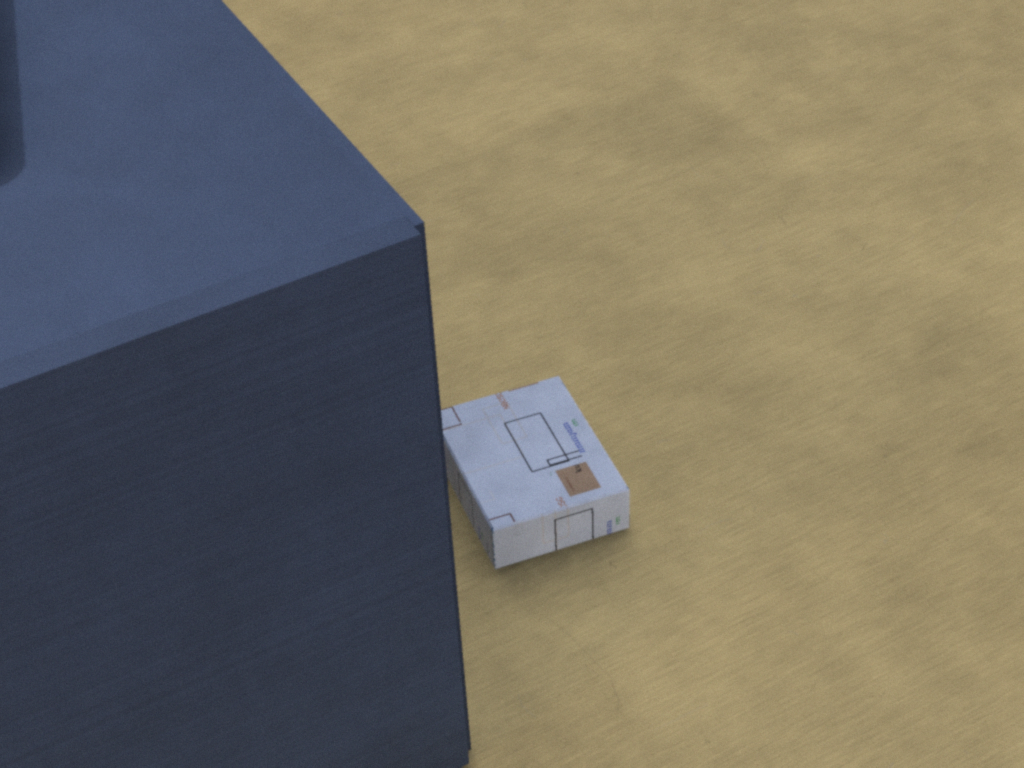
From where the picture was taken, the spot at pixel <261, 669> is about 58.1 cm away.
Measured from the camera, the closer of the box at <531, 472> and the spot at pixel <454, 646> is the spot at pixel <454, 646>.
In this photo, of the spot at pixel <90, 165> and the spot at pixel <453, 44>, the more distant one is the spot at pixel <453, 44>.
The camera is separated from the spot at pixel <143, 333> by 48.6 cm.
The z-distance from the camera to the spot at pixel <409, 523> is 57.7 cm.
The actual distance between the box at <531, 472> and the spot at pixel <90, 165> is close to 25.0 cm.
